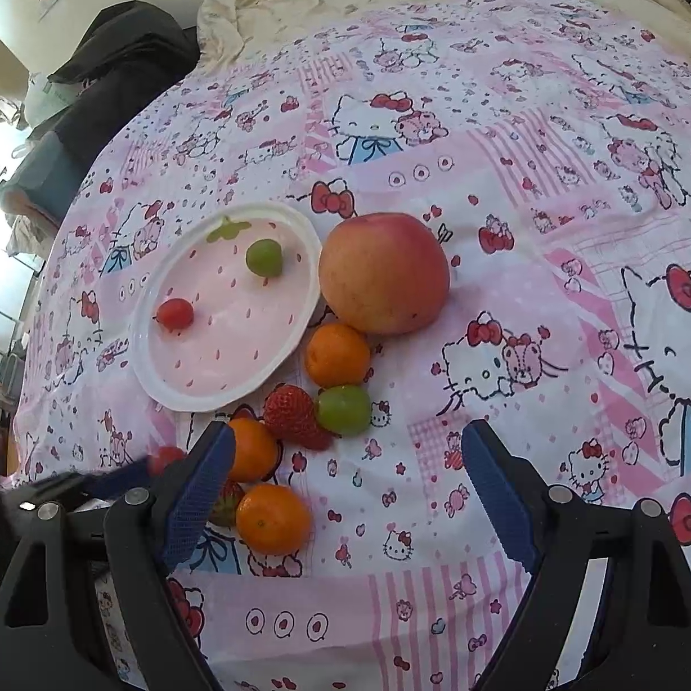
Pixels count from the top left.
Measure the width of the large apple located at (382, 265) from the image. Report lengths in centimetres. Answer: 7.8 centimetres
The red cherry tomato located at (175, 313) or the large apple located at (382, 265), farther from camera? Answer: The red cherry tomato
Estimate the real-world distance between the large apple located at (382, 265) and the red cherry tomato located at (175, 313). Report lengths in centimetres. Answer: 20.1 centimetres
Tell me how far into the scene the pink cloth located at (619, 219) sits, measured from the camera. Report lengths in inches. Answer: 7.1 inches
